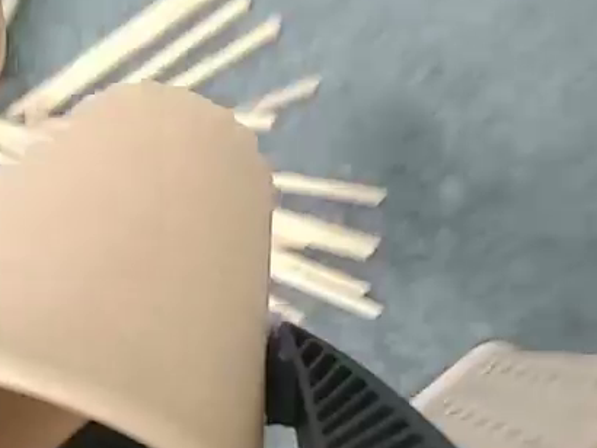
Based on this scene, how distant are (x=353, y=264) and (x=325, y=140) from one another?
0.215ft

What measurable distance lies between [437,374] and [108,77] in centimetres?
22.4

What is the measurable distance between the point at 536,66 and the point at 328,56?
0.366ft

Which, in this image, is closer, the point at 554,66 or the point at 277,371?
the point at 277,371

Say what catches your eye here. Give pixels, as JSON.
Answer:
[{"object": "brown paper cup", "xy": [102, 307]}, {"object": "basket", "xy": [523, 394]}]

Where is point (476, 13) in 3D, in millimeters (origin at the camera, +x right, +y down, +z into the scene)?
(96, -113, 359)

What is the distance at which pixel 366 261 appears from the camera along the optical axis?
1.090 feet

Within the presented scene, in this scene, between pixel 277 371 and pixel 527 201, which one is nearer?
pixel 277 371

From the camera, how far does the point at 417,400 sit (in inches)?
12.47

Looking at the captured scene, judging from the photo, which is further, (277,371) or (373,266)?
(373,266)

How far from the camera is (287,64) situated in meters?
0.347

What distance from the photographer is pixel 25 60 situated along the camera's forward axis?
34.0cm

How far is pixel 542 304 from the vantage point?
1.096ft

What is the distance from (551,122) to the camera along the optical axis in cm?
35.0

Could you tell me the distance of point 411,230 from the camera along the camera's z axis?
33.7 centimetres

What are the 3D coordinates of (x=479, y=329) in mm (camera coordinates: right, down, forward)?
(91, 53, 331)

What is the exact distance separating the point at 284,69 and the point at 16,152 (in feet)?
0.462

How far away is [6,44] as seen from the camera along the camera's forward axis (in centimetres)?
34.1
